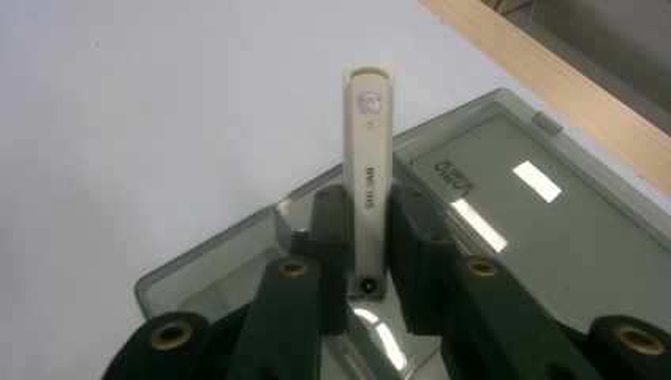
Estimate how far from the lens the spot at pixel column 646, row 227 is. [inches] About 8.3 inches from the camera.
Calculate the distance from the spot at pixel column 342, row 26 to the spot at pixel column 108, row 200. [inches] It comes to 8.8 inches.
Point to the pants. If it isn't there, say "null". null
Could you check if the clipper is closer to the camera than 1.8 inches? If it isn't there, say "null". No
